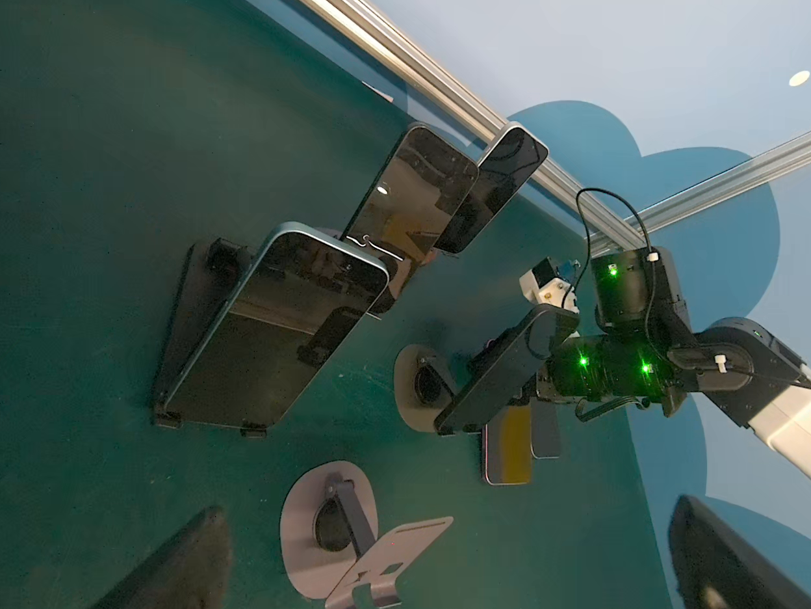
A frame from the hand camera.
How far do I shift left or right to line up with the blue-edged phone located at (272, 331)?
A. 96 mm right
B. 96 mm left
B.
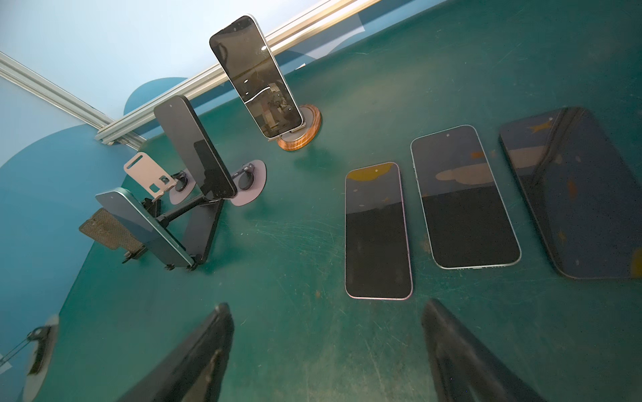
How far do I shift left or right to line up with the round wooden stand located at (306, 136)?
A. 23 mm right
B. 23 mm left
B.
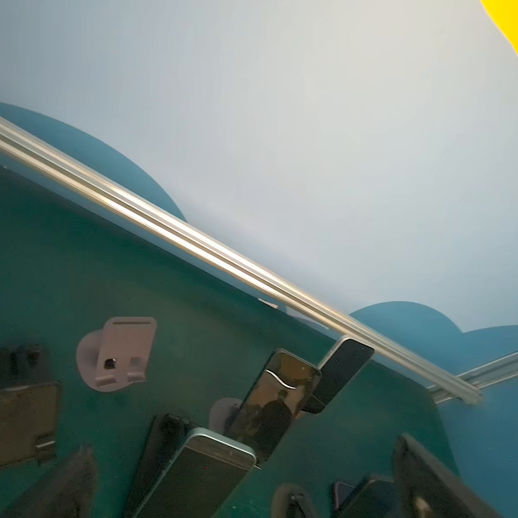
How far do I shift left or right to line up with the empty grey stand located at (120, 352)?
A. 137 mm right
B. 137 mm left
B.
